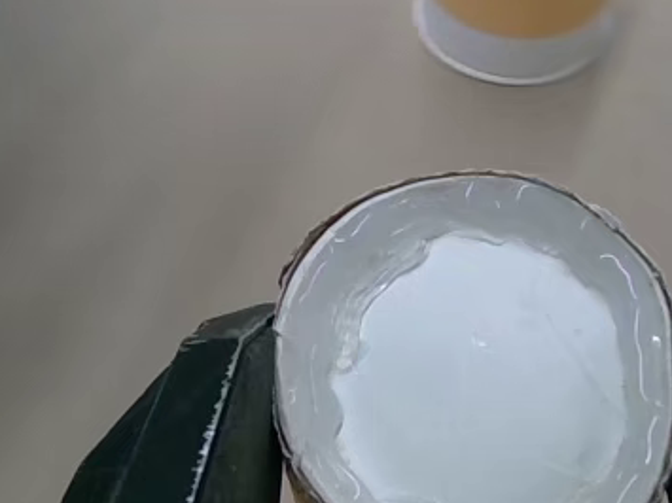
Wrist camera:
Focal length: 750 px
Is the surface at (x=192, y=403) more than 0.05 m from where the picture was taken? True or false?
true
Between the surface at (x=192, y=403) and the held cup at (x=474, y=377), how far is it?
0.035 m
Give the depth of the surface at (x=16, y=178) relative to the camera.
0.225 m
The surface at (x=553, y=161) and the surface at (x=453, y=483): which of them is farther from the lens?
the surface at (x=553, y=161)
How far does the camera sit from the held cup at (x=474, y=377)?
0.089 m
Give the 3D distance separating the surface at (x=553, y=161) and the surface at (x=572, y=439).
0.153 m
What depth does the camera see the surface at (x=574, y=339) at?
0.090 m
